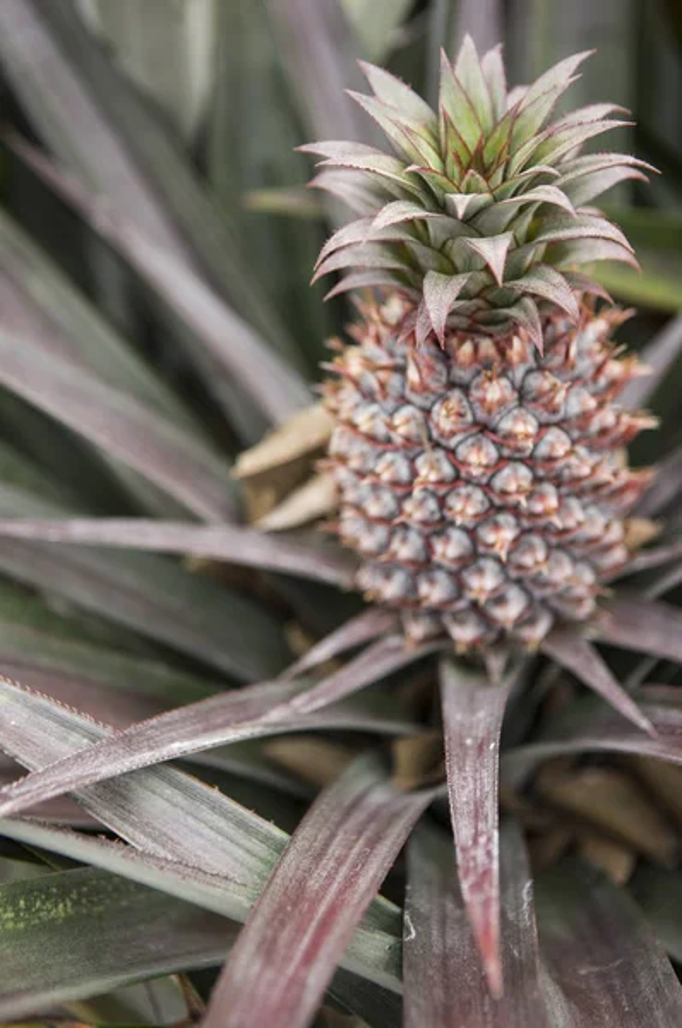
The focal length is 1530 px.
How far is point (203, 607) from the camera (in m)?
0.637
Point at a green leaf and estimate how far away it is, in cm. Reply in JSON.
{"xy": [593, 672], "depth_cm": 54.0}
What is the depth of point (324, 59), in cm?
66.8
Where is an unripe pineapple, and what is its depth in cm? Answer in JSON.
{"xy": [478, 358], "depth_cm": 52.6}
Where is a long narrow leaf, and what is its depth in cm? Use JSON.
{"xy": [475, 800], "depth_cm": 46.6}
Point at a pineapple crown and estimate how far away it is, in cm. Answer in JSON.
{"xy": [477, 197], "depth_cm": 49.0}
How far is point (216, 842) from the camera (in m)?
0.474
